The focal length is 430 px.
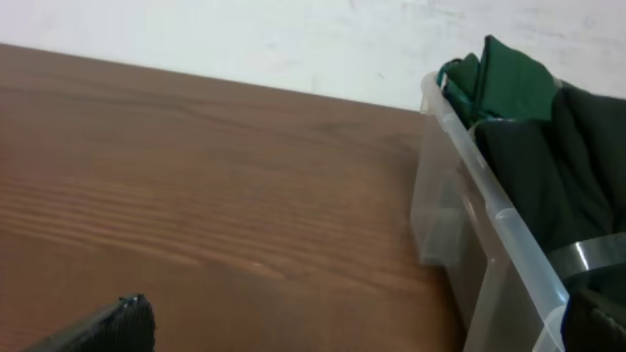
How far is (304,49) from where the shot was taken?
22.89 inches

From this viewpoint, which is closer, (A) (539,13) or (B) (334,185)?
(B) (334,185)

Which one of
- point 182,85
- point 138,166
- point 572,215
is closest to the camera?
point 572,215

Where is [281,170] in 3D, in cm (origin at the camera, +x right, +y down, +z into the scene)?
(-3.1, -0.6, 44.7)

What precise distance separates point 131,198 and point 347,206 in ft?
0.63

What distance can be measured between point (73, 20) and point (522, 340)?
25.99 inches

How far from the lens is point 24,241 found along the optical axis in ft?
1.09

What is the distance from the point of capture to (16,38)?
2.071 feet

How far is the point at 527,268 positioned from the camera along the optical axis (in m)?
0.16

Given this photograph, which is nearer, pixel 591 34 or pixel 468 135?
pixel 468 135

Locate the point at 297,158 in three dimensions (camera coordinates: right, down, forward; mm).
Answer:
(-15, -19, 470)

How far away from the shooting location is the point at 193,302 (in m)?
0.30

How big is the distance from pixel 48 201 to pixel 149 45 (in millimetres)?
312

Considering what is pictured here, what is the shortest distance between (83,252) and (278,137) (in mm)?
236

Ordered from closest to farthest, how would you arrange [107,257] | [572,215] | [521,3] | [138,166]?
[572,215] < [107,257] < [138,166] < [521,3]

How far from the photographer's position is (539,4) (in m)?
0.51

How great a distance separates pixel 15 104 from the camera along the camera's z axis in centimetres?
49.6

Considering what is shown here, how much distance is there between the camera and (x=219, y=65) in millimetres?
610

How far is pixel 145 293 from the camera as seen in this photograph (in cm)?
30.4

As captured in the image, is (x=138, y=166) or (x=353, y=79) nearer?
(x=138, y=166)

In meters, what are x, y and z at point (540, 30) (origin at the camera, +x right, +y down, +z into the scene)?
(0.297, -0.189, 0.528)

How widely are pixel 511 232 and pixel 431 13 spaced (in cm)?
43.0

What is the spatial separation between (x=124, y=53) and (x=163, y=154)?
0.26m
